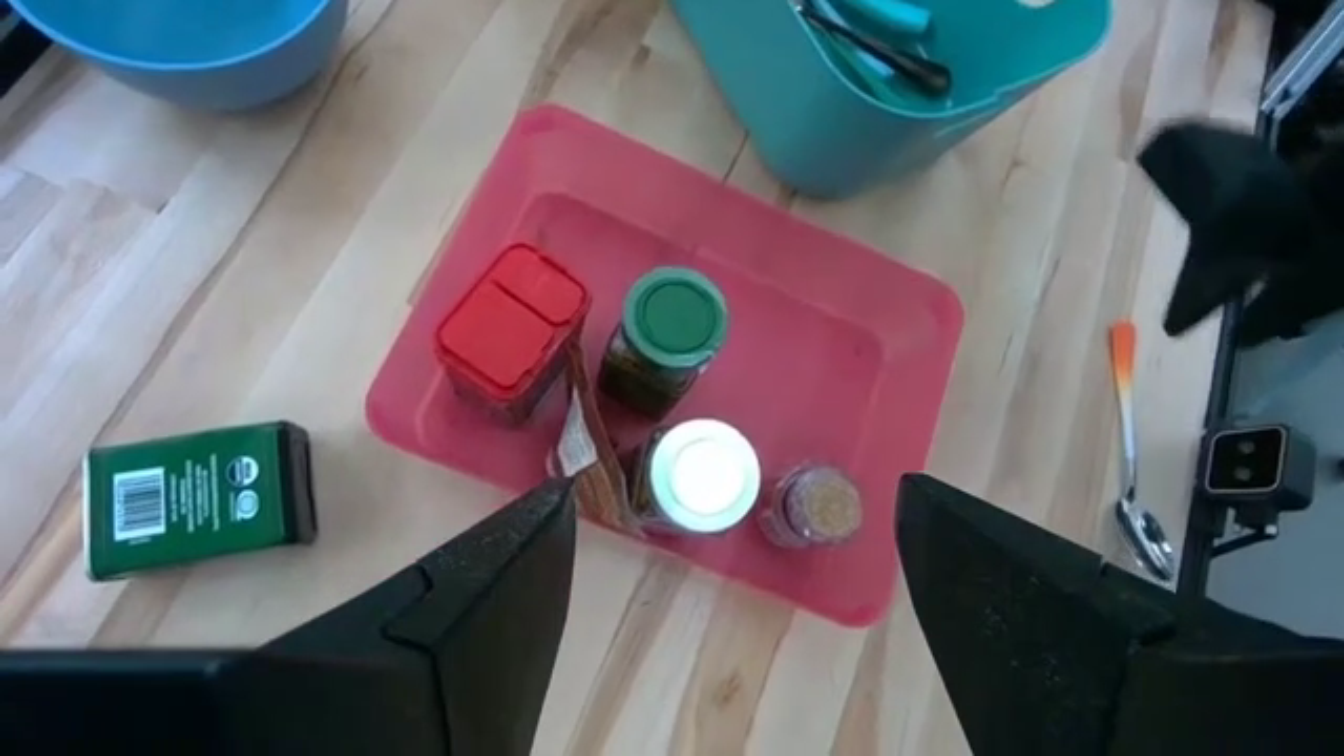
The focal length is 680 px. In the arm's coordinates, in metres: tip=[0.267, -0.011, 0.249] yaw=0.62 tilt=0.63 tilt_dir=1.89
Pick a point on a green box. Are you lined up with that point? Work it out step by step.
Green box: at (202, 494)
Spot straight below the gripper: (620, 533)
Offset right in the image ≈ -0.178 m
Offset up in the image ≈ 0.018 m
Image right, in the arm's axes = (cos(yaw), sin(yaw)) = (cos(0.62), sin(0.62)) = (0.814, 0.581)
Image up, in the arm's axes = (-sin(yaw), cos(yaw)) = (-0.581, 0.814)
Move = offset right × image right + offset up × image up = -0.178 × (0.814, 0.581) + 0.018 × (-0.581, 0.814) = (-0.155, -0.089) m
Target = tip + move = (0.267, -0.011) + (-0.155, -0.089) = (0.112, -0.100) m
Length of the move = √((-0.155)² + (-0.089)²) = 0.179 m
Lined up (within 0.02 m)? 0.179 ≥ 0.02, so no
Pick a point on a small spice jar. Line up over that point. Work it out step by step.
Small spice jar: at (813, 513)
Spot straight below the gripper: (620, 533)
Offset right in the image ≈ 0.098 m
Offset up in the image ≈ 0.012 m
Image right, in the arm's axes = (cos(yaw), sin(yaw)) = (cos(0.62), sin(0.62)) = (0.814, 0.581)
Image up, in the arm's axes = (-sin(yaw), cos(yaw)) = (-0.581, 0.814)
Move = offset right × image right + offset up × image up = 0.098 × (0.814, 0.581) + 0.012 × (-0.581, 0.814) = (0.073, 0.067) m
Target = tip + move = (0.267, -0.011) + (0.073, 0.067) = (0.340, 0.056) m
Length of the move = √(0.073² + 0.067²) = 0.099 m
Lined up before the move (within 0.02 m)? 0.099 ≥ 0.02, so no
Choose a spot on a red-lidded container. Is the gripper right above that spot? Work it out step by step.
Red-lidded container: at (507, 332)
Spot straight below the gripper: (620, 533)
Offset right in the image ≈ -0.048 m
Offset up in the image ≈ 0.085 m
Image right, in the arm's axes = (cos(yaw), sin(yaw)) = (cos(0.62), sin(0.62)) = (0.814, 0.581)
Image up, in the arm's axes = (-sin(yaw), cos(yaw)) = (-0.581, 0.814)
Move = offset right × image right + offset up × image up = -0.048 × (0.814, 0.581) + 0.085 × (-0.581, 0.814) = (-0.088, 0.041) m
Target = tip + move = (0.267, -0.011) + (-0.088, 0.041) = (0.179, 0.030) m
Length of the move = √((-0.088)² + 0.041²) = 0.097 m
Lined up (within 0.02 m)? 0.097 ≥ 0.02, so no
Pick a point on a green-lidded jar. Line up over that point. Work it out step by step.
Green-lidded jar: at (664, 345)
Spot straight below the gripper: (620, 533)
Offset right in the image ≈ 0.015 m
Offset up in the image ≈ 0.075 m
Image right, in the arm's axes = (cos(yaw), sin(yaw)) = (cos(0.62), sin(0.62)) = (0.814, 0.581)
Image up, in the arm's axes = (-sin(yaw), cos(yaw)) = (-0.581, 0.814)
Move = offset right × image right + offset up × image up = 0.015 × (0.814, 0.581) + 0.075 × (-0.581, 0.814) = (-0.031, 0.070) m
Target = tip + move = (0.267, -0.011) + (-0.031, 0.070) = (0.236, 0.059) m
Length of the move = √((-0.031)² + 0.070²) = 0.077 m
Lined up before the move (within 0.02 m)? 0.077 ≥ 0.02, so no
